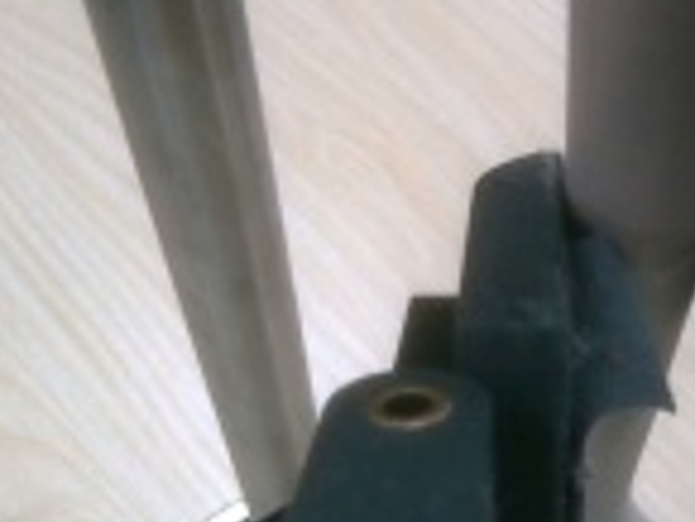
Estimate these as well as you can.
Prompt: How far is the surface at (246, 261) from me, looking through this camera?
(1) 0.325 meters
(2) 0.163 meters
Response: (2)

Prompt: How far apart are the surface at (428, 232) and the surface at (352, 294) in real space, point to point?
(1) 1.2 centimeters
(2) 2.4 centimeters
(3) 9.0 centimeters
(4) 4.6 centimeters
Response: (4)

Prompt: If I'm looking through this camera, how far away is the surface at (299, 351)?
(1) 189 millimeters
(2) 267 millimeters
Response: (1)

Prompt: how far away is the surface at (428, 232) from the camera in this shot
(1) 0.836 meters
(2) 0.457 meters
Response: (2)

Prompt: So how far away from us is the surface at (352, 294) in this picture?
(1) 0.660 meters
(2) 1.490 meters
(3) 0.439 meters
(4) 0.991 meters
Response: (3)

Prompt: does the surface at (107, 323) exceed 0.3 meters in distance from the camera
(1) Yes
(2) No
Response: (1)

